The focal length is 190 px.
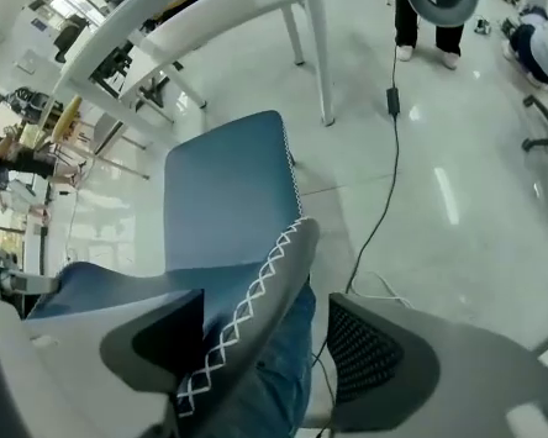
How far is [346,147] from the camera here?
2.579 feet

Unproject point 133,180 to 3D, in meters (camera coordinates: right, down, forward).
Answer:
(-1.090, -0.287, 1.230)

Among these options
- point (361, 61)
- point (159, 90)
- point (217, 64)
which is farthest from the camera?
point (159, 90)

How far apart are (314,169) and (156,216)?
100.8 cm

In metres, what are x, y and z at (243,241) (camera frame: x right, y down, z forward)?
(-0.066, 0.049, 0.404)

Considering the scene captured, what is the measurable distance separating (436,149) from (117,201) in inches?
83.91

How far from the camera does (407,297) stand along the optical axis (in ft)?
2.09

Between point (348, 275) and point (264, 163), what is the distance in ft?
1.89

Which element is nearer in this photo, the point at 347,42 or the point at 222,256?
the point at 222,256

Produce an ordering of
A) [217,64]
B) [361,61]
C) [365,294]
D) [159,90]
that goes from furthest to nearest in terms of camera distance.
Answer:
[159,90], [217,64], [361,61], [365,294]

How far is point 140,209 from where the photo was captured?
1159 mm

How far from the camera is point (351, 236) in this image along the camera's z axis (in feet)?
2.43

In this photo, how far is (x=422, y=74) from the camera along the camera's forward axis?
2.268 feet

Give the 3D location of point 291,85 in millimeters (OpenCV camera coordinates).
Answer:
(104, -748, 906)

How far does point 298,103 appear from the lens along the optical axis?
2.896 ft

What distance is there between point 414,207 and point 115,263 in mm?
1951

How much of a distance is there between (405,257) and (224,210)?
709 mm

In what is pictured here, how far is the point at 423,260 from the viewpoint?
0.64 m

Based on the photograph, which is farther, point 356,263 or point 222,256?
point 356,263

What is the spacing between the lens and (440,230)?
62.9 cm

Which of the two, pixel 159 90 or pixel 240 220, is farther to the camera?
pixel 159 90

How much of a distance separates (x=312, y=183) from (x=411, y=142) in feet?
1.64

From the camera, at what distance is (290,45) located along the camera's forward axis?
95.1 centimetres
